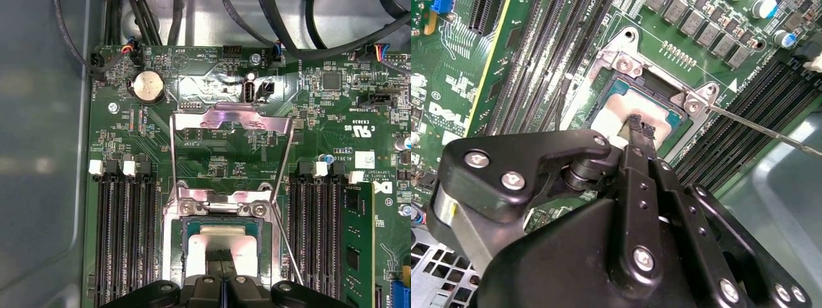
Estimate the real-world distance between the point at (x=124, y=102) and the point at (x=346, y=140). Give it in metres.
About 0.151m apart.
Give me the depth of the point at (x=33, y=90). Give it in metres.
About 0.119m from the camera.
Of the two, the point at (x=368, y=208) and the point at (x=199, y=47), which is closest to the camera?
Pretty sure it's the point at (x=368, y=208).
